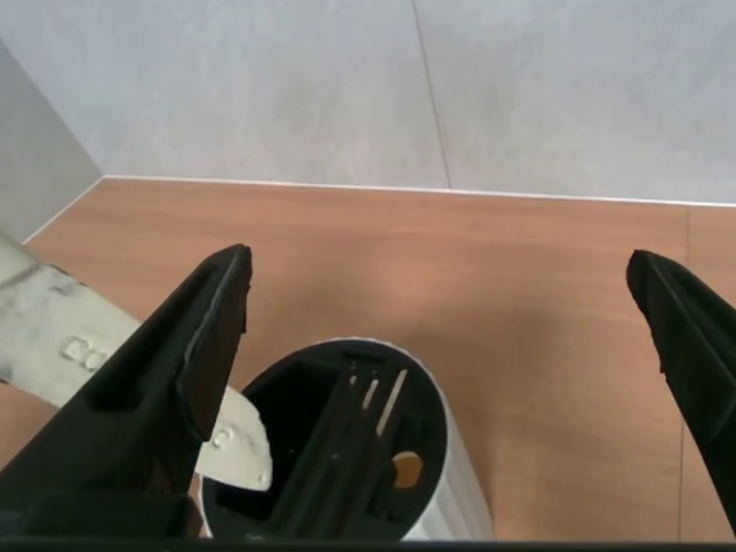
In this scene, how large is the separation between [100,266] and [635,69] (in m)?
0.905

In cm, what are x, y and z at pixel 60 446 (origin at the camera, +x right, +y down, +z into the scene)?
(-4.3, 2.4, 7.3)

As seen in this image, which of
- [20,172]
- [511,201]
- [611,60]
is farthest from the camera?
[20,172]

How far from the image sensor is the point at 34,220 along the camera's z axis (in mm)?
983

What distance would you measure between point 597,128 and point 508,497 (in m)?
0.416

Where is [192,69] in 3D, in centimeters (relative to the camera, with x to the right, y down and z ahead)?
(-26.6, -31.5, 78.2)

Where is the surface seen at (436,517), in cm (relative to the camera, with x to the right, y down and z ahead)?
(3.5, 12.4, 25.4)

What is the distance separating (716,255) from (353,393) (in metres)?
0.479

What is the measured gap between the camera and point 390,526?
247 millimetres

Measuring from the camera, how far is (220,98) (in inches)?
31.47

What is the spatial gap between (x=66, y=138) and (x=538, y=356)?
0.979 metres

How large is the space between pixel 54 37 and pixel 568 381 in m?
0.961

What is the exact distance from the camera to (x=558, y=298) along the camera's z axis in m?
0.571

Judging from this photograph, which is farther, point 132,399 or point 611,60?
point 611,60

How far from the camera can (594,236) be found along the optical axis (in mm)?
597

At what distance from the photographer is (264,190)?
89.9 centimetres

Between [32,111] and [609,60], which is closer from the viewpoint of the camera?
[609,60]

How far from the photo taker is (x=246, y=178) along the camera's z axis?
917 millimetres

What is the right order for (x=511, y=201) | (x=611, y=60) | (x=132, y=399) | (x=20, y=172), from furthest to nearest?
(x=20, y=172), (x=511, y=201), (x=611, y=60), (x=132, y=399)

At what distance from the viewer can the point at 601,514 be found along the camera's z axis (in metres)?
0.398

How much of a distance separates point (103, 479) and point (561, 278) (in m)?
0.582

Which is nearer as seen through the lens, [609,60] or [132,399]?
[132,399]

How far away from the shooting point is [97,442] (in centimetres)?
7.3
